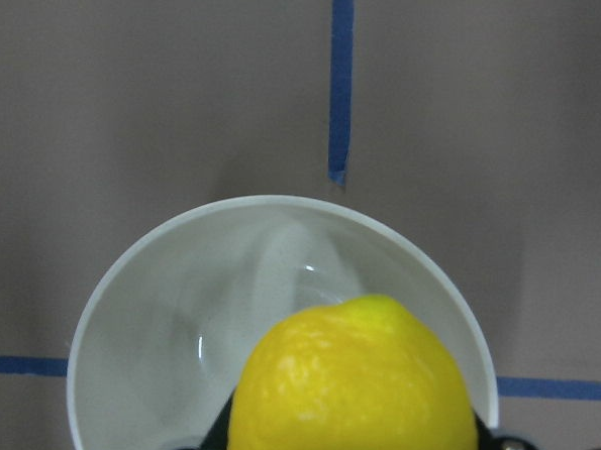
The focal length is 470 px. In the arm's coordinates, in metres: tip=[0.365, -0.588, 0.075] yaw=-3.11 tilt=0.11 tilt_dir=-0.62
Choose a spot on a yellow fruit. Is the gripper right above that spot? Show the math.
Yellow fruit: pixel (355, 395)
Going straight down, the gripper lands at: (343, 344)
Gap right in the picture: about 0.005 m
Gap up in the picture: about 0.020 m, ignoring height (the point only appears below the landing spot because of the viewpoint)
Picture right, in the arm's axes = (cos(yaw), sin(yaw)) = (cos(-3.11), sin(-3.11)) = (-1.000, -0.032)
Picture up, in the arm's axes = (-sin(yaw), cos(yaw)) = (0.032, -1.000)
Move = gap right * picture right + gap up * picture up = 0.005 * (-1.000, -0.032) + 0.020 * (0.032, -1.000) = (-0.004, -0.020) m
Target = tip + move = (0.365, -0.588) + (-0.004, -0.020) = (0.361, -0.608) m
Distance to move = sqrt((-0.004)^2 + (-0.020)^2) = 0.02040 m
Lined up (within 0.02 m)? 0.02040 >= 0.02, so no
